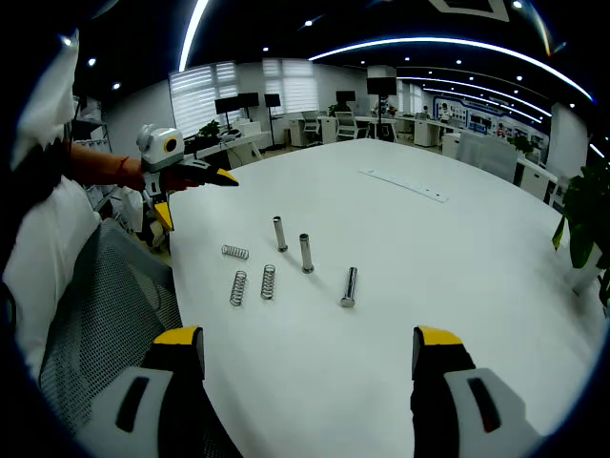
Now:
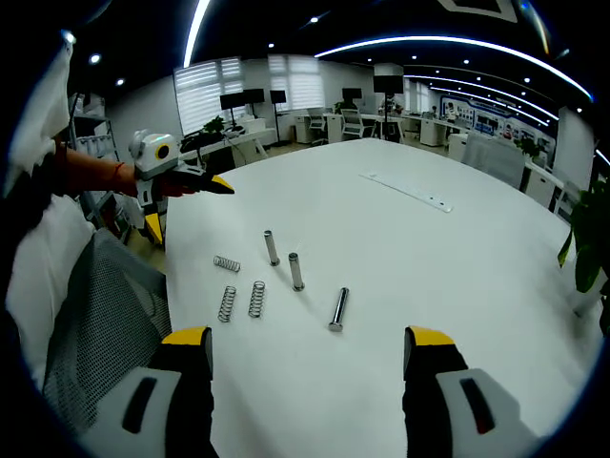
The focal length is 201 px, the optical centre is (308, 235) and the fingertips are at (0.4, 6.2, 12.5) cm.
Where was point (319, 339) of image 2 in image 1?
[332, 316]
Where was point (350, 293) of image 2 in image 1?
[359, 273]
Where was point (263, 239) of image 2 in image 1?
[272, 224]
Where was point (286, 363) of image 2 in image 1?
[300, 341]
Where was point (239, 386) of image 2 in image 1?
[253, 369]
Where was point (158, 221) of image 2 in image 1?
[167, 209]
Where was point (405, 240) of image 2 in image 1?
[406, 227]
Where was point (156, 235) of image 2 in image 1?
[165, 222]
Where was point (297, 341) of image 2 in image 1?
[311, 318]
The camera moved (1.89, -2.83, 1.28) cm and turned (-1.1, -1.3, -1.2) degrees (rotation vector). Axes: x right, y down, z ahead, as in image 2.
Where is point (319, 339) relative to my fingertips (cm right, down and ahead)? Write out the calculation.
Match in image 1: (332, 316)
Lens distortion: too large to triangulate
Depth ≈ 20.7 cm
Right of the camera ≈ 1.2 cm
Down from the camera ≈ 11.7 cm
Offset = (right, down, depth) - fingertips = (1.2, 11.7, 20.7) - (0.4, 6.2, 12.5) = (0.8, 5.5, 8.2) cm
Between the fingers? no
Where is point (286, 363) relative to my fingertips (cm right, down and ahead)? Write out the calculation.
Match in image 1: (300, 341)
Lens distortion: too large to triangulate
Depth ≈ 18.6 cm
Right of the camera ≈ -2.4 cm
Down from the camera ≈ 13.8 cm
Offset = (right, down, depth) - fingertips = (-2.4, 13.8, 18.6) - (0.4, 6.2, 12.5) = (-2.8, 7.6, 6.1) cm
Between the fingers? no
